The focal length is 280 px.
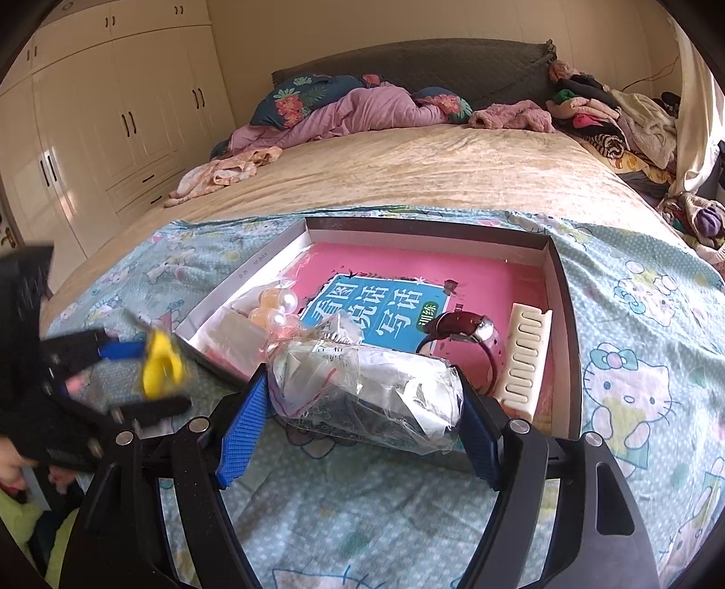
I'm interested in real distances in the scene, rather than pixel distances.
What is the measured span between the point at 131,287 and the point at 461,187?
0.643 metres

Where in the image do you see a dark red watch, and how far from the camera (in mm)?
[461, 330], 122 mm

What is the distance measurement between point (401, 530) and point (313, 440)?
3.14 inches

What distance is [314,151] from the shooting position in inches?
40.55

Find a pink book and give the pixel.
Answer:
(375, 295)

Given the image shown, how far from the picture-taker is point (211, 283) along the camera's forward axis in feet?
1.058

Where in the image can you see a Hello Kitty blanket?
(636,363)

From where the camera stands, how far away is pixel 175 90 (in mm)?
1568

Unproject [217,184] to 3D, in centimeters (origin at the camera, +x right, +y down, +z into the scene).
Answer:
(-54.6, -41.8, 90.3)

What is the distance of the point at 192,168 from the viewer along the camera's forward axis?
205.0cm

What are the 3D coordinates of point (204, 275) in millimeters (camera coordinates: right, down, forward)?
(-213, -26, 336)

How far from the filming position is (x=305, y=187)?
60.0cm

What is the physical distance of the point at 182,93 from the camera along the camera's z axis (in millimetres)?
1646

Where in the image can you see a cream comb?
(526, 363)

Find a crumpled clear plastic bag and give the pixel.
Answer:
(361, 395)

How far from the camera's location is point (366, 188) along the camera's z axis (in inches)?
20.56

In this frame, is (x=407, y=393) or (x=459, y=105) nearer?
(x=407, y=393)

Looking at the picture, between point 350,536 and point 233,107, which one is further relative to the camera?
point 233,107

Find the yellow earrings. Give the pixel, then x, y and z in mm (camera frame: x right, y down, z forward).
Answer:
[158,363], at (-139, 47, 151)

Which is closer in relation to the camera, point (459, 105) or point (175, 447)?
point (175, 447)

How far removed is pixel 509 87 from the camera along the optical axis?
48.26 inches

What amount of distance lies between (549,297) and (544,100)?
1870 mm

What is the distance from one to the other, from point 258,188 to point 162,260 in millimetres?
355
